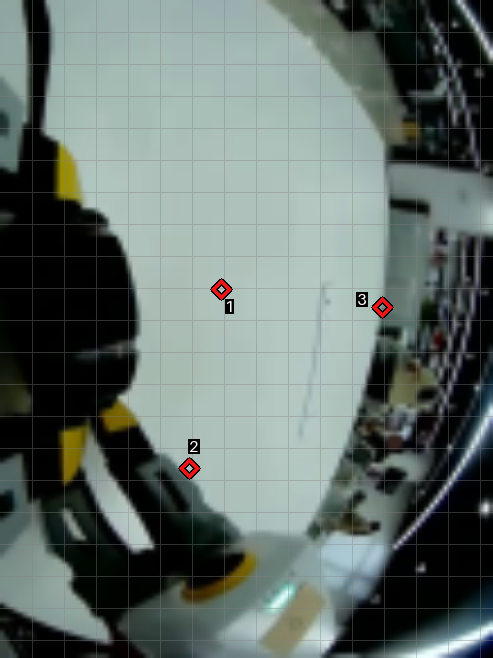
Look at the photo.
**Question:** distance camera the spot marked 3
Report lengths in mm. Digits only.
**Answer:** 1041

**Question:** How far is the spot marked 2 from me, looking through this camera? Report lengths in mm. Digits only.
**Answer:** 260

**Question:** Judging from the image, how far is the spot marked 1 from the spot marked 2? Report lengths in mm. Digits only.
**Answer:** 187

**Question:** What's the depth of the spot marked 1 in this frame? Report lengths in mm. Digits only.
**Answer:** 237

